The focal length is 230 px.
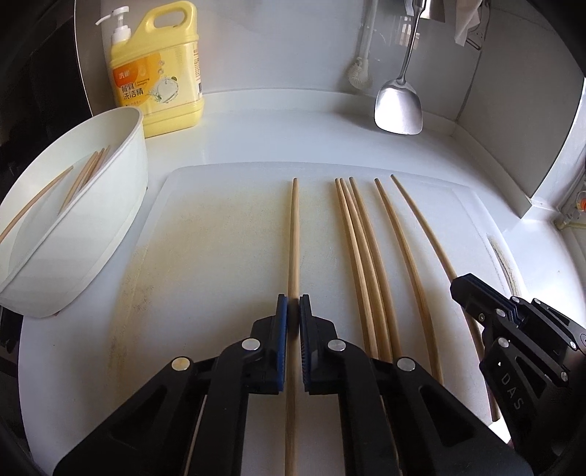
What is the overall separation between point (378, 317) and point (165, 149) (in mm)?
315

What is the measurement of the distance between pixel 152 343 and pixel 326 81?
43.5 cm

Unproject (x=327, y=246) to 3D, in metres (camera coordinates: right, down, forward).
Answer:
(0.025, 0.001, 0.160)

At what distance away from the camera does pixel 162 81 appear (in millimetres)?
211

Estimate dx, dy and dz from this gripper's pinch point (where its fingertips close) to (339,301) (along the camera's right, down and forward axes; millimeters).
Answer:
(29, 0, 4)

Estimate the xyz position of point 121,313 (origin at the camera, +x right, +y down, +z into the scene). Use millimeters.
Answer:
(-120, 48, 117)

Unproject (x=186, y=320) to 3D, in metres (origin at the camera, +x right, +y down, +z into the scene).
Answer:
(-0.066, 0.046, 0.121)

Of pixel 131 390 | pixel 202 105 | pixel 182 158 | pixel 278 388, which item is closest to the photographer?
pixel 278 388

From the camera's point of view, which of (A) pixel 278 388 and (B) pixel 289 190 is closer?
(A) pixel 278 388

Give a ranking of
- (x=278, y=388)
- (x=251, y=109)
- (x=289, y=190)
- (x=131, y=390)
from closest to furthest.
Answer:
1. (x=278, y=388)
2. (x=131, y=390)
3. (x=289, y=190)
4. (x=251, y=109)

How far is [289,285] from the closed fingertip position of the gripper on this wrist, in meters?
0.013

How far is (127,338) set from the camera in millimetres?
108

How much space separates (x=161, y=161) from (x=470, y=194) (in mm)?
412

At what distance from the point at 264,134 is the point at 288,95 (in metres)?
0.125

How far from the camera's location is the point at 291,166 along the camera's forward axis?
218 mm

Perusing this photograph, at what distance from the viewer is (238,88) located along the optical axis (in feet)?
1.031

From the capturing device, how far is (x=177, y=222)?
16.7cm

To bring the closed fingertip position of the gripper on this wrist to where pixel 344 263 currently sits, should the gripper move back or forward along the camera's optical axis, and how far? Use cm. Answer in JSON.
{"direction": "forward", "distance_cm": 2.2}

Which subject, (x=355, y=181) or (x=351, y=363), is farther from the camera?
(x=355, y=181)

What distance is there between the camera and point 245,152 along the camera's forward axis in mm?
246

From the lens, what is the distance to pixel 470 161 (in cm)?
32.6

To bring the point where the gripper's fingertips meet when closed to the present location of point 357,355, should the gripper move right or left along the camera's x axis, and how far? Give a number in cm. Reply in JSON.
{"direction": "right", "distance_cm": 2.2}

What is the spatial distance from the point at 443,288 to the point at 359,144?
22.1cm

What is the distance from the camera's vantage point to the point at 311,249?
0.517ft

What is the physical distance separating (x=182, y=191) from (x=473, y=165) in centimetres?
49.0

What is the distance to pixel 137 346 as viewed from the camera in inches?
4.20

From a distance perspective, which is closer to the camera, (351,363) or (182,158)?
(351,363)
